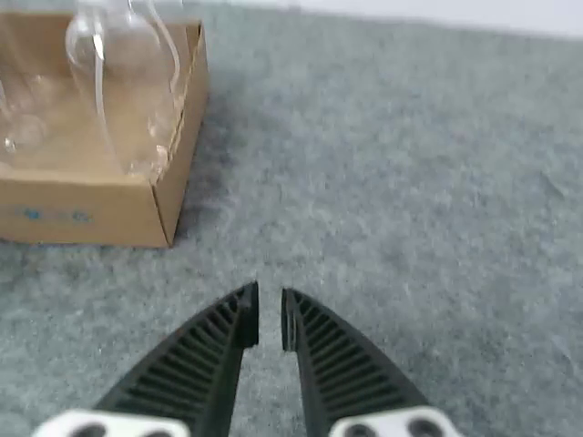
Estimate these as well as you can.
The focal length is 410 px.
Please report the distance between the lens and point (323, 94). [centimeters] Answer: 32.4 cm.
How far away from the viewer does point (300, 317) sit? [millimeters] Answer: 110 mm.
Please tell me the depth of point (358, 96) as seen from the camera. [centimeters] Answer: 32.5 cm.
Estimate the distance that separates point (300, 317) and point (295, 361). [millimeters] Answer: 97 mm.
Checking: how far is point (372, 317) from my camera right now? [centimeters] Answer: 21.4 cm.
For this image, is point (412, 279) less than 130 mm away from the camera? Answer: No.
